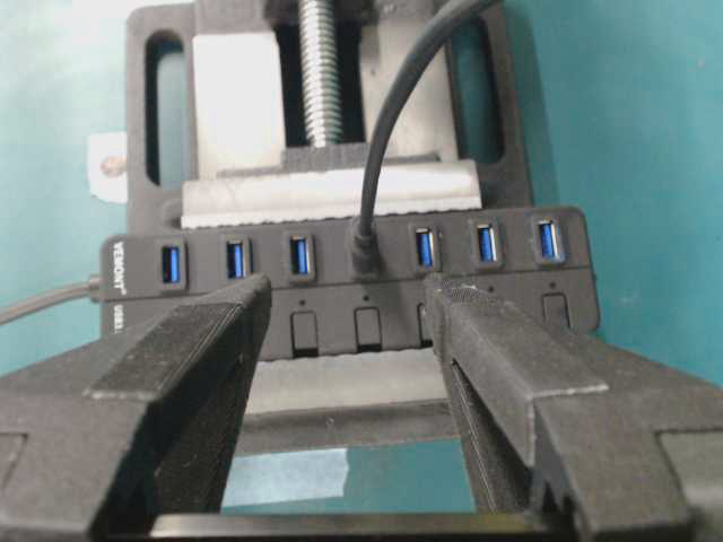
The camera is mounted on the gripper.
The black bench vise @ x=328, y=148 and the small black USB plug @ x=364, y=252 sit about 5.0 cm from each other.
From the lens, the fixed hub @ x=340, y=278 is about 24.1 cm away.
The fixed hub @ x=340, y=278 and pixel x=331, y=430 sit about 5.0 cm from each other.
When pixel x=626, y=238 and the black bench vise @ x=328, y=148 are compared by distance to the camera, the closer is the black bench vise @ x=328, y=148.
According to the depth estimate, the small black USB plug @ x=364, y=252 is 22.9 cm from the camera.
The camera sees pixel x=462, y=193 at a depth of 25.0 cm.
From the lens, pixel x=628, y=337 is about 29.6 cm away.
